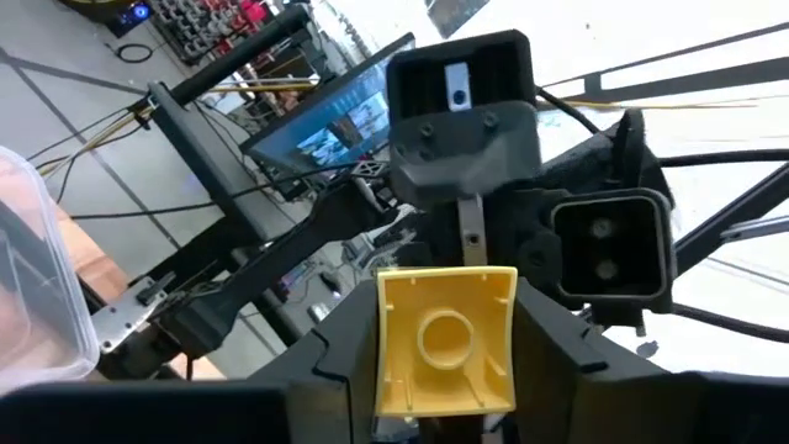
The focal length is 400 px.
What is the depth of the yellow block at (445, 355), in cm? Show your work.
Real span ≈ 3.4 cm
Endpoints: (445, 415), (446, 268)
Span in pixels = √((446 - 445)² + (415 - 268)²) = 147 px
Depth = focal length × real span / span in pixels = 400 × 3.4 / 147 = 9.3 cm
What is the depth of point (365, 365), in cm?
7.5
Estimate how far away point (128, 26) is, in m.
3.779
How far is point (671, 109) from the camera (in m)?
1.509
